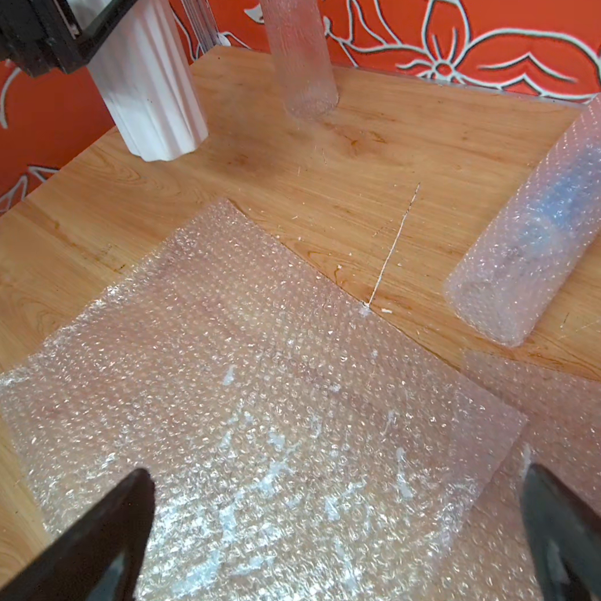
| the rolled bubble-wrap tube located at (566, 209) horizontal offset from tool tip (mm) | 192 right |
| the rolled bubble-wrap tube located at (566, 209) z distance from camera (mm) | 334 |
